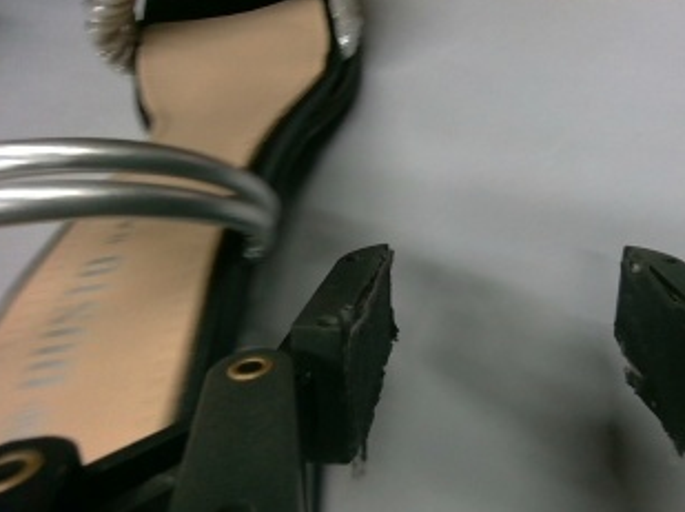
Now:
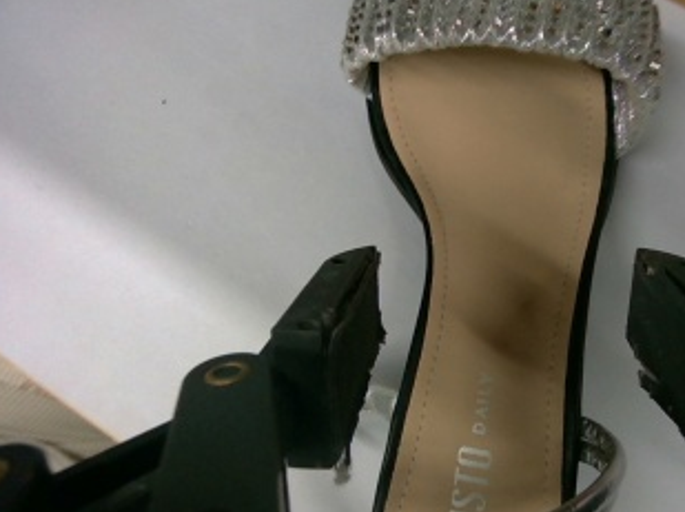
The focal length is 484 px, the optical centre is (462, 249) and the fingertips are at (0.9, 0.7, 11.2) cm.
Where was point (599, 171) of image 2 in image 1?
[320, 60]
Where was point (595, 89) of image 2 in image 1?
[314, 10]
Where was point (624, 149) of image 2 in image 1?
[350, 45]
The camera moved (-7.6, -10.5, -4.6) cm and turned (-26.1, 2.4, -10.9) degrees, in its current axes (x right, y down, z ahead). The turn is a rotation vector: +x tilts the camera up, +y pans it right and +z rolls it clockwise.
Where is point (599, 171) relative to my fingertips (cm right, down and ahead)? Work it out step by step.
In image 1: (320, 60)
Lens distortion: small
Corrected for the turn = (320, 60) rotated by (26.1, -2.4, 10.9) degrees = (317, -325)
Disparity in y = -325 - 171 = -496 px
Pixels from centre = -325 - 249 = -574 px
Depth = (focal length * move down - pixels from centre * move ahead) / disparity = (484 * (-10.5) - (-574) * (-4.6)) / (-496) = (-5082 - 2640.4) / (-496) = -7722.4 / (-496) = 15.6 cm
Right of the camera = (x - centre x) * depth / focal length = (599 - 462) * 15.6 / 484 = 4.4 cm
Down from the camera = (y - centre y) * depth / focal length = (171 - 249) * 15.6 / 484 = -2.5 cm
From the fingertips = (right, down, depth) - fingertips = (4.4, -2.5, 15.6) - (0.9, 0.7, 11.2) = (3.5, -3.2, 4.4) cm
Between the fingers? no
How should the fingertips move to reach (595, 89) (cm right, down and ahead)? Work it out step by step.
In image 1: (314, 10)
Lens distortion: small
Corrected for the turn = (314, 10) rotated by (26.1, -2.4, 10.9) degrees = (313, -434)
Disparity in y = -434 - 89 = -523 px
Pixels from centre = -434 - 249 = -683 px
Depth = (focal length * move down - pixels from centre * move ahead) / disparity = (484 * (-10.5) - (-683) * (-4.6)) / (-523) = (-5082 - 3141.8) / (-523) = -8223.8 / (-523) = 15.7 cm
Right of the camera = (x - centre x) * depth / focal length = (595 - 462) * 15.7 / 484 = 4.3 cm
Down from the camera = (y - centre y) * depth / focal length = (89 - 249) * 15.7 / 484 = -5.2 cm
From the fingertips = (right, down, depth) - fingertips = (4.3, -5.2, 15.7) - (0.9, 0.7, 11.2) = (3.4, -5.9, 4.5) cm
Between the fingers? no
